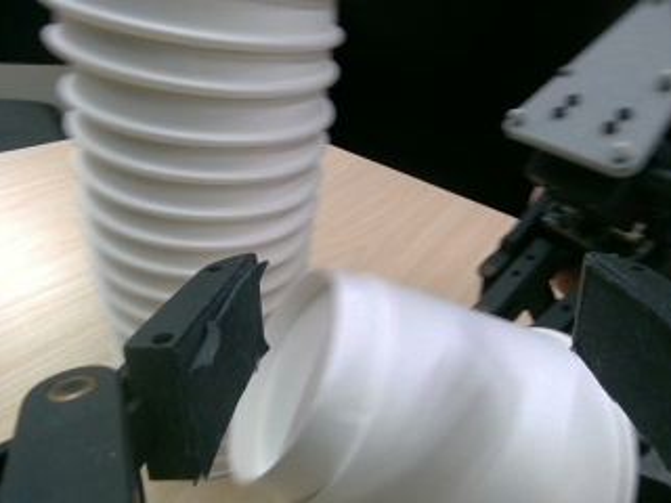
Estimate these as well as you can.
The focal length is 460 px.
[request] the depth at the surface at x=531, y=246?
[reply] 21.5cm from the camera.
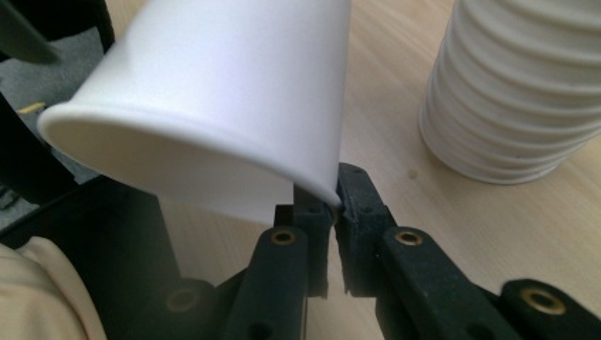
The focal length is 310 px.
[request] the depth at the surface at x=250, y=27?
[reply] 7.1cm from the camera.
